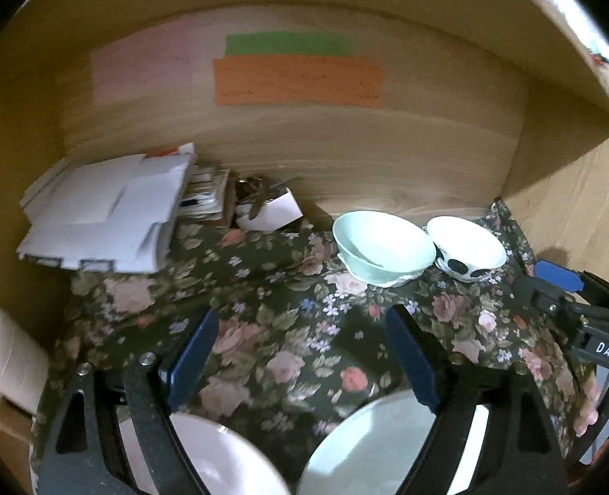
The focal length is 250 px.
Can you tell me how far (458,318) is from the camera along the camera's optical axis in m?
0.27

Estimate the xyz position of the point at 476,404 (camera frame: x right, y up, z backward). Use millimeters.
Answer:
(50, -46, -47)

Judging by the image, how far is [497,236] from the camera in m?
0.40

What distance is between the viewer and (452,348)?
23.7 centimetres

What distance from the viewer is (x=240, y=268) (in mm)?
255

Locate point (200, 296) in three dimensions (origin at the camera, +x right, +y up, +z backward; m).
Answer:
(-0.124, -0.059, -0.272)

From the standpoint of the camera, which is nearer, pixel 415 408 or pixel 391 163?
pixel 415 408

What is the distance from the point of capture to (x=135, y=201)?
18.4 cm

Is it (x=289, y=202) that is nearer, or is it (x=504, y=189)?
(x=289, y=202)

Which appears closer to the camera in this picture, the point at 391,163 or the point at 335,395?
the point at 335,395

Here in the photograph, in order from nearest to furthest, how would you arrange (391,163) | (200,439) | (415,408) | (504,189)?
(200,439), (415,408), (391,163), (504,189)

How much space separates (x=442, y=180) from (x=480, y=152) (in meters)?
0.10

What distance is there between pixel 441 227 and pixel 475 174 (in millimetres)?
128

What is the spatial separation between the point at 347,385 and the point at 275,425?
80 millimetres

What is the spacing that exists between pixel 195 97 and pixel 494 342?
0.49 m

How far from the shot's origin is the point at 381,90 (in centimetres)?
26.0

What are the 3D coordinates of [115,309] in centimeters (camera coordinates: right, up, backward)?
(-21.2, -7.2, -21.1)

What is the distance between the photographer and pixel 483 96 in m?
0.26

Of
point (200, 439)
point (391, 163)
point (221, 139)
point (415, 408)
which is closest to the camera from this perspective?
point (200, 439)

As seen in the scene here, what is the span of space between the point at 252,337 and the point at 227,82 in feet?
0.96

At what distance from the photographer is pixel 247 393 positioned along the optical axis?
0.663ft

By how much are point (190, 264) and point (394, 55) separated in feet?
1.13

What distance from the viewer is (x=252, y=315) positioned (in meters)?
0.27
